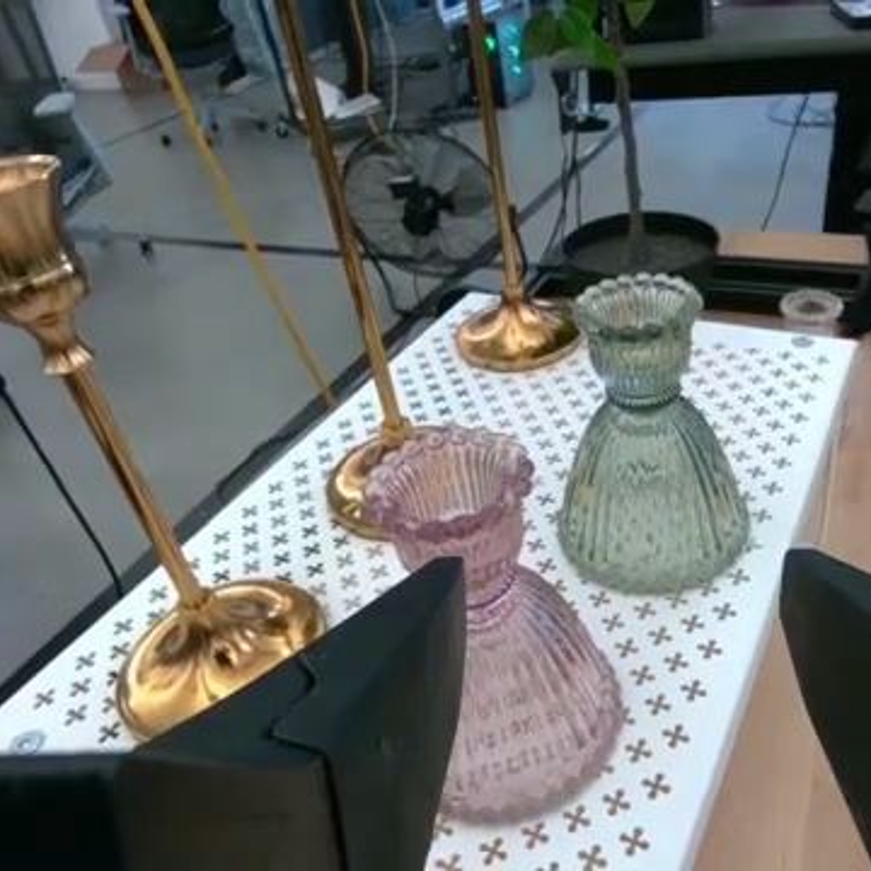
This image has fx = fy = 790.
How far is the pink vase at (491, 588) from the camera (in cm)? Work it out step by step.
Physical size: about 10.2 cm
Opposite edges: (452, 429), (546, 810)
Size in pixels = sqrt((546 - 452)^2 + (810 - 429)^2) = 392 px
Distance from the camera = focal length * physical size / size in pixels = 790 * 10.2 / 392 = 20.6 cm
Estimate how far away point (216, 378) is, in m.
2.466
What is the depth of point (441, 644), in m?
0.089
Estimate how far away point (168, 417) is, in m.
2.311
